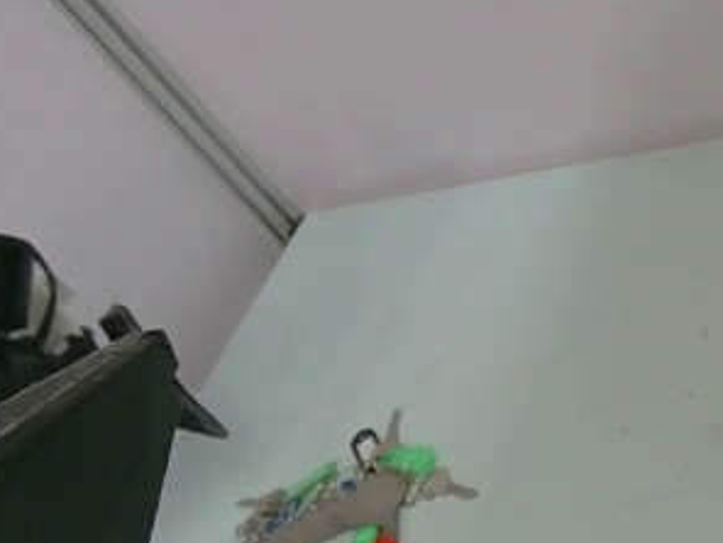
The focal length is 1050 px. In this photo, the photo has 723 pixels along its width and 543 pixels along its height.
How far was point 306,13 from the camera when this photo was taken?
0.906 metres

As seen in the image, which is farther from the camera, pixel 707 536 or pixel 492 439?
pixel 492 439

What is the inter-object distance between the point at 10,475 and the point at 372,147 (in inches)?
36.20

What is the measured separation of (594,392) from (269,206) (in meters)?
0.545

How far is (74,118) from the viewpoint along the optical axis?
1028 millimetres

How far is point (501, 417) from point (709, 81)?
29.5cm

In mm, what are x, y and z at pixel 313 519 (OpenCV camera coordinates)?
(-32, 180, 781)

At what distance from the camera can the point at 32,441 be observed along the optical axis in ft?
0.352

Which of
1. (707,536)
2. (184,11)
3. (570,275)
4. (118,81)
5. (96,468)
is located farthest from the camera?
(118,81)

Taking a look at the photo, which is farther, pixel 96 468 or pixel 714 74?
pixel 714 74

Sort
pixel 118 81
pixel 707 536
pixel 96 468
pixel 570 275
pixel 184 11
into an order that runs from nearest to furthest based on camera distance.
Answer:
pixel 96 468 < pixel 707 536 < pixel 570 275 < pixel 184 11 < pixel 118 81

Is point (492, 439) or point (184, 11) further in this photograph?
point (184, 11)

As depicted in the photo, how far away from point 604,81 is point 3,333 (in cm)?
47.1

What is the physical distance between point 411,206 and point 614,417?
0.388 meters

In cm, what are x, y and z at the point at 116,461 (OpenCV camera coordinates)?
(-2.9, 2.2, 13.0)

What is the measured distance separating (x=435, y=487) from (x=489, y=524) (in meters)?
0.063

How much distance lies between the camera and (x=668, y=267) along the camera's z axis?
72.9cm

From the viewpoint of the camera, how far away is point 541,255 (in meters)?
0.830

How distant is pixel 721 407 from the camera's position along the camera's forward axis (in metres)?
0.619

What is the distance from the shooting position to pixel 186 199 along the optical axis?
43.60 inches

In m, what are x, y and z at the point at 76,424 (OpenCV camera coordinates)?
(-0.030, 0.016, 0.117)

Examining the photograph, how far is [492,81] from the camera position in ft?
2.854

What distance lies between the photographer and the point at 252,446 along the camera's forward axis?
2.960ft
